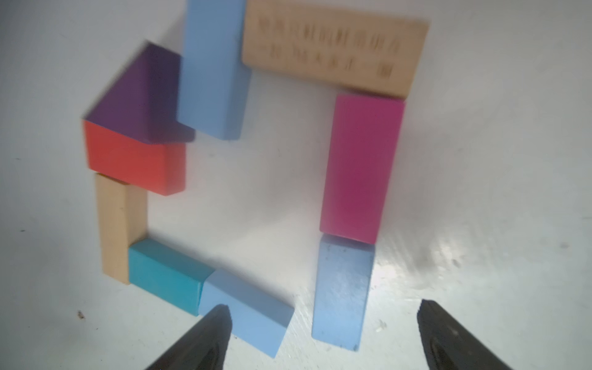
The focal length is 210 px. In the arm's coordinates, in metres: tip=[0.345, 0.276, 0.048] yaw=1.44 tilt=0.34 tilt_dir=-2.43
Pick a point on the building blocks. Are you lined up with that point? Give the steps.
Building blocks: at (362, 166)
Where the gripper would land: (315, 291)
Error right in the picture ≈ 0.018 m
Error up in the picture ≈ 0.061 m
Picture right, in the arm's axes = (cos(yaw), sin(yaw)) = (cos(1.44), sin(1.44)) = (0.130, 0.991)
Picture up, in the arm's axes = (-sin(yaw), cos(yaw)) = (-0.991, 0.130)
Move = error right * picture right + error up * picture up = 0.018 * (0.130, 0.991) + 0.061 * (-0.991, 0.130) = (-0.058, 0.026) m
Goal = tip + move = (0.345, 0.276) + (-0.058, 0.026) = (0.287, 0.302) m
Length of the move = sqrt((-0.058)^2 + 0.026^2) = 0.064 m
Lined up (within 0.02 m)? 0.064 >= 0.02, so no
